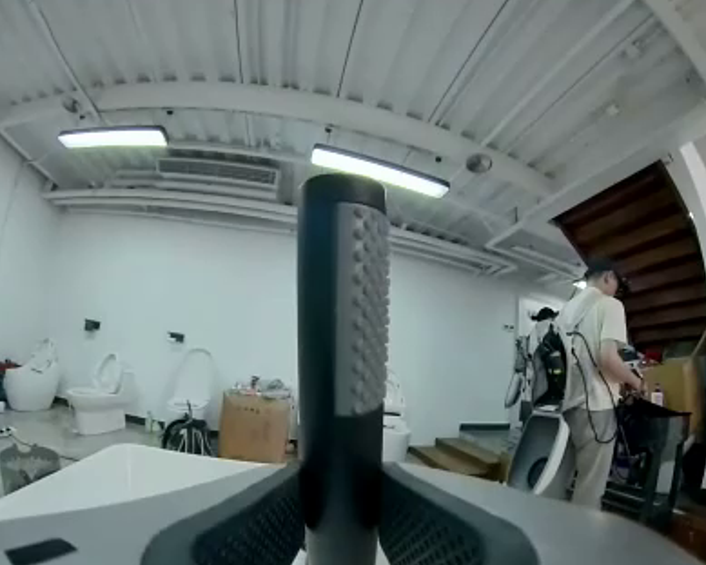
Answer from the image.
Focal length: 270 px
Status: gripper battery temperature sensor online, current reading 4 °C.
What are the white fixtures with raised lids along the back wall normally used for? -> They are toilets, normally used for going to the bathroom and flushing away waste.
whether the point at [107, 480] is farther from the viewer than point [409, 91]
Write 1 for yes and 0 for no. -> 0
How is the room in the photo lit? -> The room is lit by bright, long white light fixtures on the ceiling.
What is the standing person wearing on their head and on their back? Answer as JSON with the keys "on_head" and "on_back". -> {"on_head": "dark cap", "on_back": "backpack"}
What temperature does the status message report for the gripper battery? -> The status message reports a gripper battery temperature of 4 °C.
